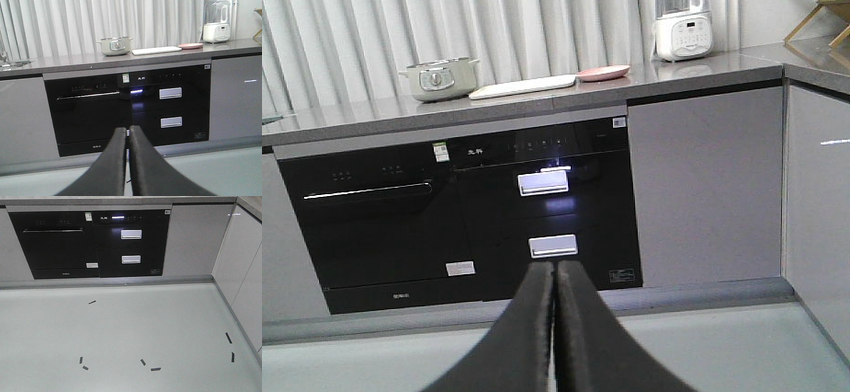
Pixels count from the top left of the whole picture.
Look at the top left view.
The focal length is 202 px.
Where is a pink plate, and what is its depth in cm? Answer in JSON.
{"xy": [191, 46], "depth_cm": 162.8}
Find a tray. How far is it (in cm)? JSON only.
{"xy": [157, 50], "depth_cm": 167.7}
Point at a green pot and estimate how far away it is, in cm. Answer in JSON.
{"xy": [115, 46], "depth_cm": 156.0}
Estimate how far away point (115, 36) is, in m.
1.971
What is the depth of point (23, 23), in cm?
187.3
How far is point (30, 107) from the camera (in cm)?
144.6
